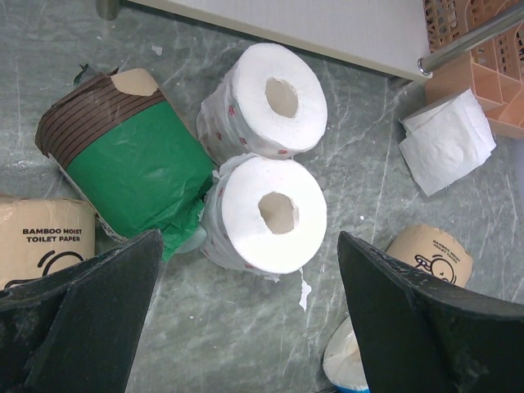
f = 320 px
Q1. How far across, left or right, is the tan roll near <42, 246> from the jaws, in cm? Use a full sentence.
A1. Relative to the jaws, the side-to-side position of the tan roll near <42, 246> is 15 cm to the left.

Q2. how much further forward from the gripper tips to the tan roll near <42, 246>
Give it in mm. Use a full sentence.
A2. Moving straight along its axis, the tool tip reaches the level of the tan roll near <42, 246> after 32 mm.

